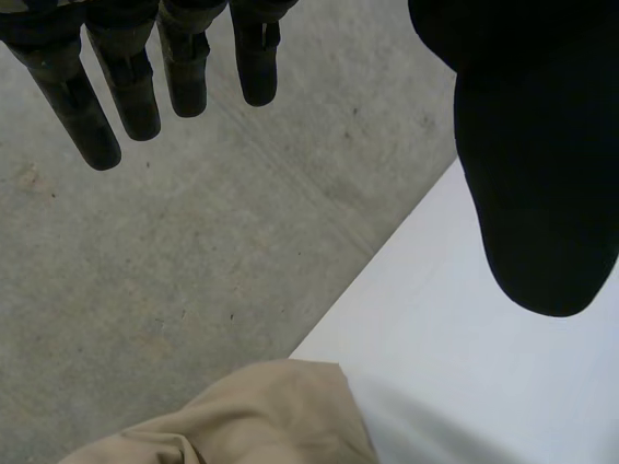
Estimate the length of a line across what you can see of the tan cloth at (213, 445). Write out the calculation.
Real size ≈ 22.4 cm
Edge pixels: (68, 456), (366, 435)
Apparent size = √((366 - 68)² + (456 - 435)²) = 299 px
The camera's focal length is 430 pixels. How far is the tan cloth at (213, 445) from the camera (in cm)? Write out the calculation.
Distance = focal length · real size / apparent size = 430 · 22.4 / 299 = 32.2 cm
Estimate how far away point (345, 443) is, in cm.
26.4
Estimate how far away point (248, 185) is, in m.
0.60
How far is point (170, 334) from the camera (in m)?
0.57
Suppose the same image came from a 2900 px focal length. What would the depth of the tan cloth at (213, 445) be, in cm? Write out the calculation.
Distance = focal length · real size / apparent size = 2900 · 22.4 / 299 = 217.3 cm
